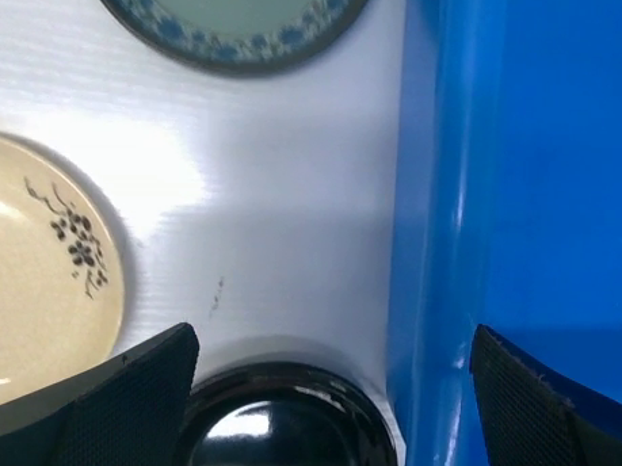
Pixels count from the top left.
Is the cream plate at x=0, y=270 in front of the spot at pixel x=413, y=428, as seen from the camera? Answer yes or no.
No

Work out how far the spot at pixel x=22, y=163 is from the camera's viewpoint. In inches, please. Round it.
11 in

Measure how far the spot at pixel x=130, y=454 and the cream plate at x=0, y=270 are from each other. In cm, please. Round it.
21 cm

